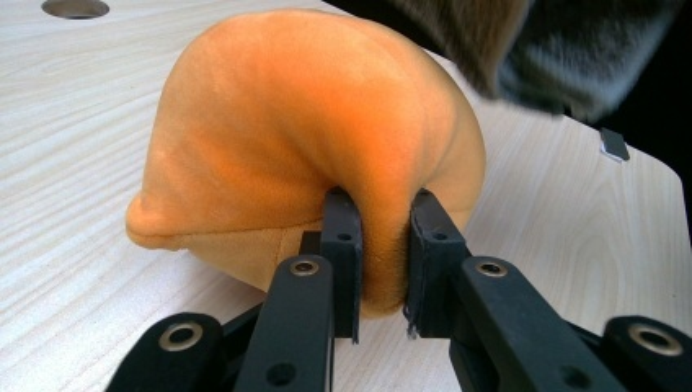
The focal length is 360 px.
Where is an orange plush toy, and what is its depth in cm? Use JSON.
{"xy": [310, 106], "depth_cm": 8.5}
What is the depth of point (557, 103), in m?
0.16
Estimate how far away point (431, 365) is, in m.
0.16
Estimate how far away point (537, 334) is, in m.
0.05
